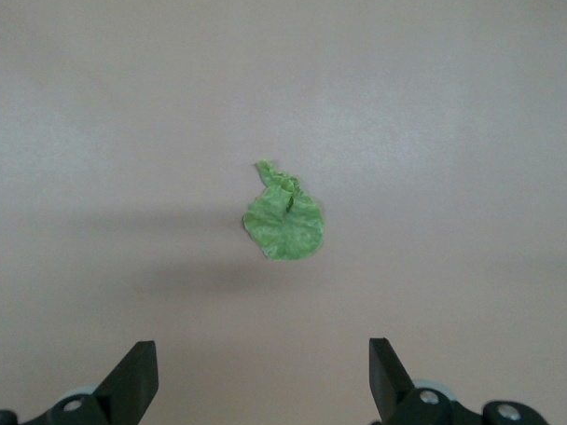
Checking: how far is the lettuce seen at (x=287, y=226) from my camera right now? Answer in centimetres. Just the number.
51.4
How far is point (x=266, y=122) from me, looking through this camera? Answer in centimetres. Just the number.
49.9
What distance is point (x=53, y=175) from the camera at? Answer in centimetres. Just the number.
52.0
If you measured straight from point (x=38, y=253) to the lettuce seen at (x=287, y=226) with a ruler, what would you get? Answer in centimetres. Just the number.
37.2
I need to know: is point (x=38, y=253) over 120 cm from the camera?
Nope
